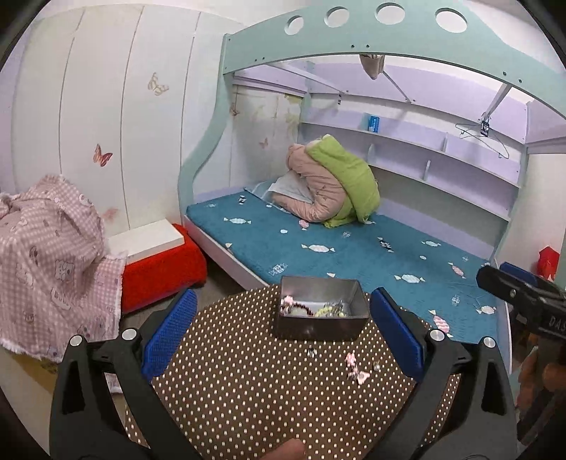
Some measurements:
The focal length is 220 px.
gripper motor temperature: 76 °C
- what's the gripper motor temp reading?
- The gripper motor is at 76 °C.
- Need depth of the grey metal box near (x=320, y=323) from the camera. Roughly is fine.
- 304 millimetres
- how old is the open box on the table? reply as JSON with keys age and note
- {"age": null, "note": "can't tell the box's age from a photo"}
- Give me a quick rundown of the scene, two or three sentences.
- A table with a brown polka-dot cover sits in front, holding an open box with small items in it and a few small things loose beside it. Behind it is a bed with a printed teal cover and bunched-up pink and green bedding, with pale shelves above. Black and blue gripper fingers show in the foreground, and there's a pink checked cloth on the left.
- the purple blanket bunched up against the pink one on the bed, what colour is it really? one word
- Green
